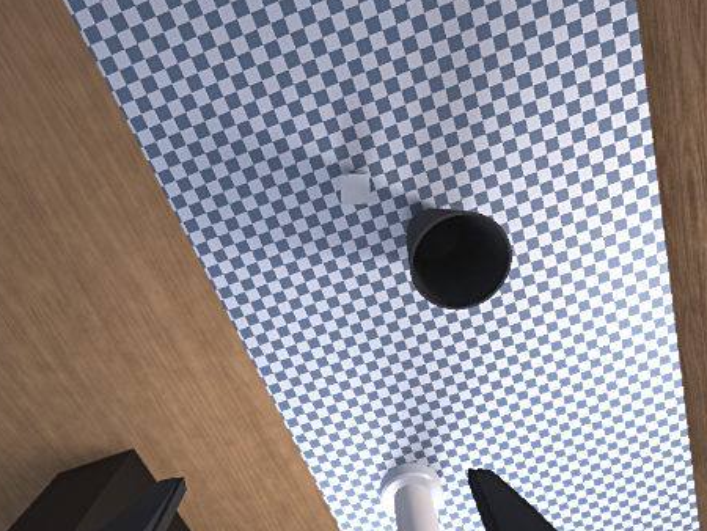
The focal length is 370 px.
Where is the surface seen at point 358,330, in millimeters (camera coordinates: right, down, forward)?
(8, 82, 468)

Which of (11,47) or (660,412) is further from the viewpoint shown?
(11,47)

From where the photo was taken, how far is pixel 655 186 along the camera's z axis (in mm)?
420

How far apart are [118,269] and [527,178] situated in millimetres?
1106

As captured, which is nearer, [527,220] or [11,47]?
[527,220]

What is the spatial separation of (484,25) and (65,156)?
1.086 meters

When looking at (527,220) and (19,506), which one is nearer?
(527,220)

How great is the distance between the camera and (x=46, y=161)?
3.253ft

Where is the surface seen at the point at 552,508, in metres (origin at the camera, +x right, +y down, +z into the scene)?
(0.302, 0.368, 0.561)

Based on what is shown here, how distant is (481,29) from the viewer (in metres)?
0.371

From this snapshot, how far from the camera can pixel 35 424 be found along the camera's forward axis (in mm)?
1237

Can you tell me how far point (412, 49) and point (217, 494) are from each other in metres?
1.518

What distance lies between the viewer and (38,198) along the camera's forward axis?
1020mm

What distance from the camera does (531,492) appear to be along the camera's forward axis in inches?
21.71

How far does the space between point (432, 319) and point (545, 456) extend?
0.280 m

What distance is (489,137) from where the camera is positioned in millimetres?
402

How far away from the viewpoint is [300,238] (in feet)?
1.416
